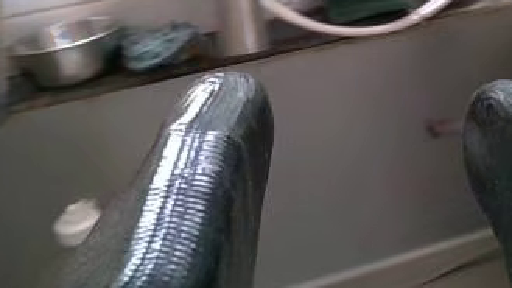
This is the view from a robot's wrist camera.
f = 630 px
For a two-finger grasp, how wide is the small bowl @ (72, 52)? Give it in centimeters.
~7.2 cm
